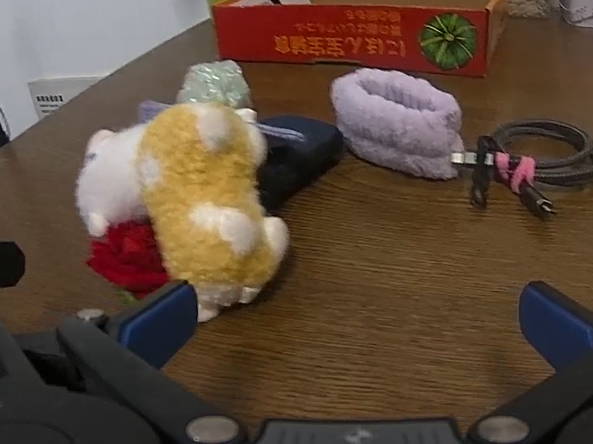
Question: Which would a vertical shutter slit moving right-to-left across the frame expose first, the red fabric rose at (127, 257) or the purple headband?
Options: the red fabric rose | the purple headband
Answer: the purple headband

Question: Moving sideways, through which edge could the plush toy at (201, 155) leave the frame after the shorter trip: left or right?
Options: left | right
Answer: left

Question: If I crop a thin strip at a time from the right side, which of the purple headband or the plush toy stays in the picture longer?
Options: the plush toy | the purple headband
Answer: the plush toy

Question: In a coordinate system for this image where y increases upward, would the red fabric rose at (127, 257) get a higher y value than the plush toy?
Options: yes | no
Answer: no

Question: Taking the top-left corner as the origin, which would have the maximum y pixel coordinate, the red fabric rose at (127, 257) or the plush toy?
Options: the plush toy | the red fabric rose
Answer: the red fabric rose

